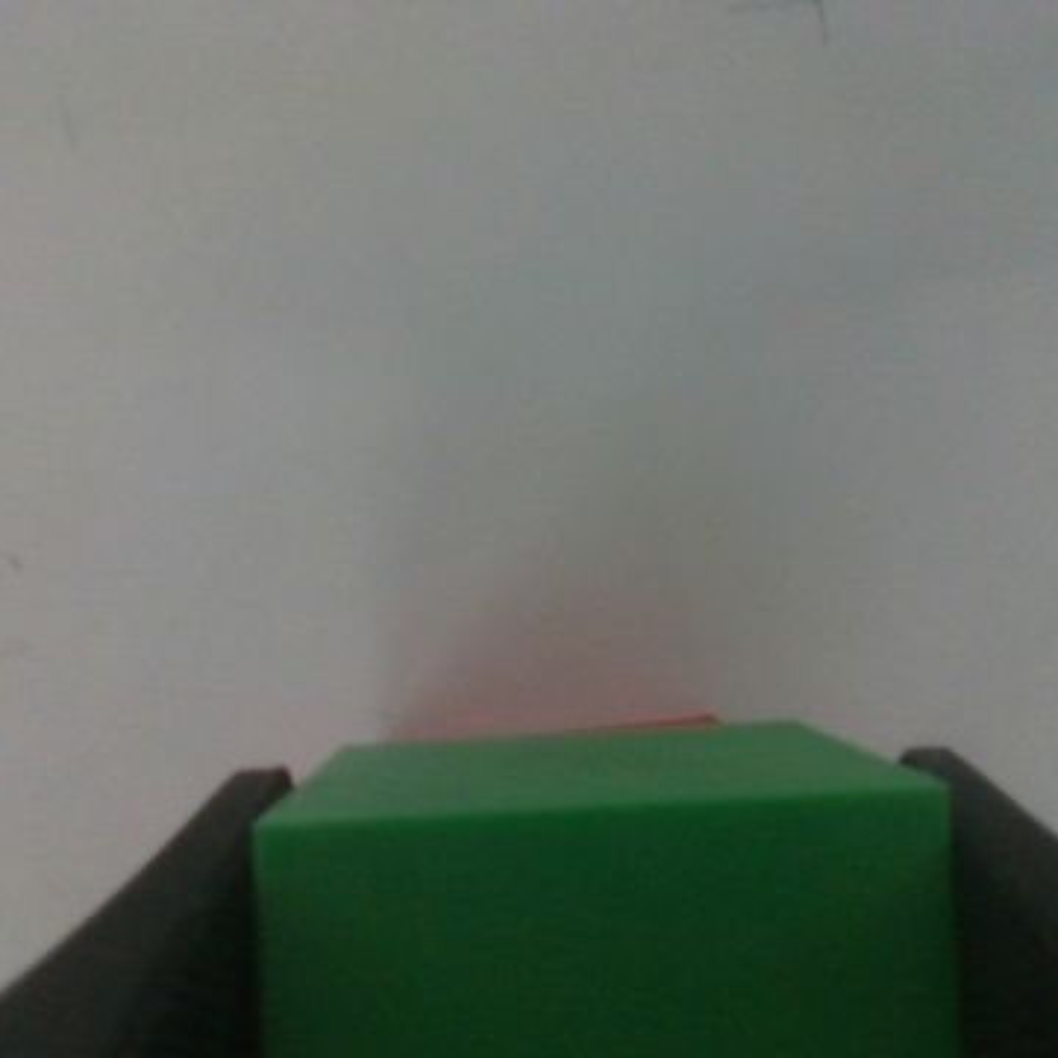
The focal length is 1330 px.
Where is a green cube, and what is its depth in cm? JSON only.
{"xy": [612, 894], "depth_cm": 10.0}
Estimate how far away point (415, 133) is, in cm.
19.7
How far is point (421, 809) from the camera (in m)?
0.103
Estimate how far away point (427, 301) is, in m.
0.194
